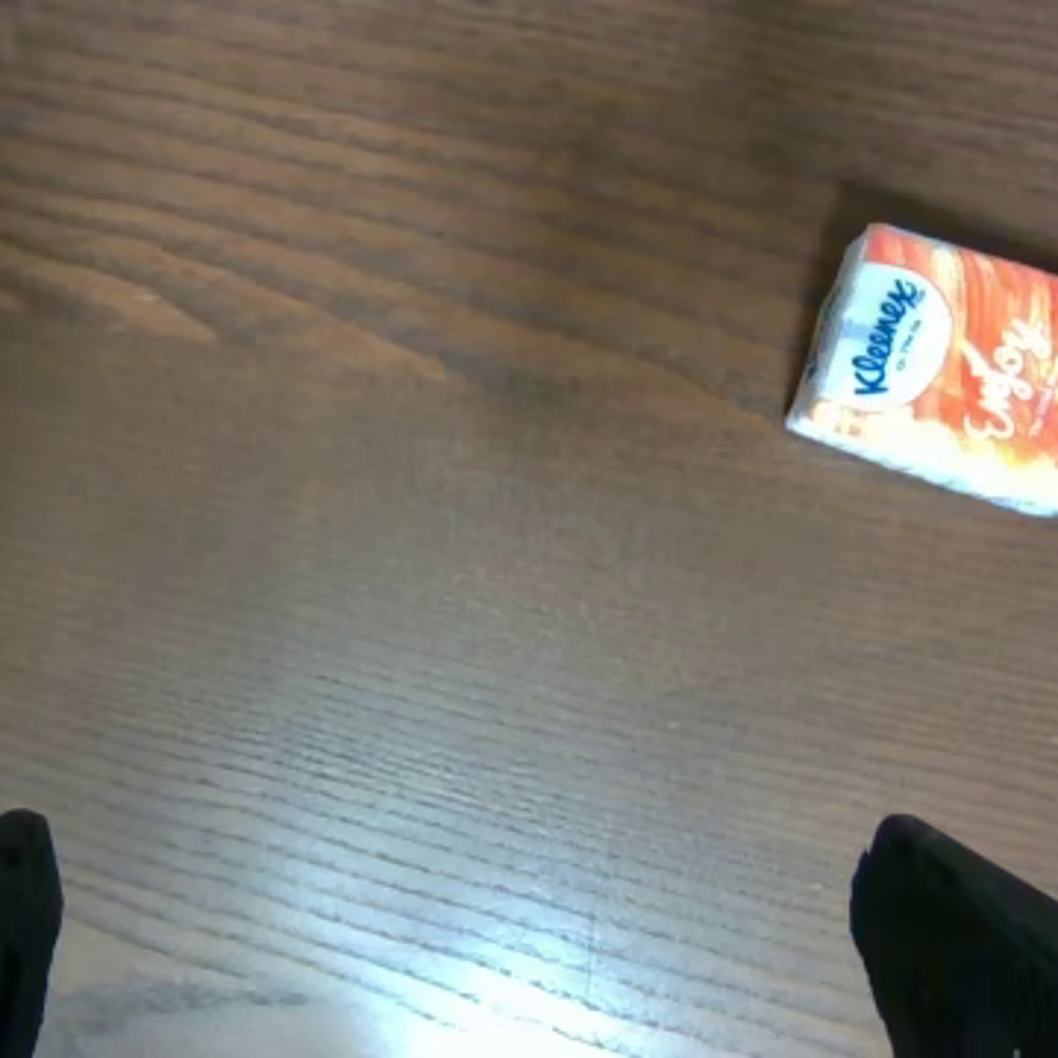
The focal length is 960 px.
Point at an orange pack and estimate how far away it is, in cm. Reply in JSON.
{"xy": [983, 362], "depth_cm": 22.9}
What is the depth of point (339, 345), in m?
0.277
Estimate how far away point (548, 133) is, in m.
0.270
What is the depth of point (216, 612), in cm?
28.1
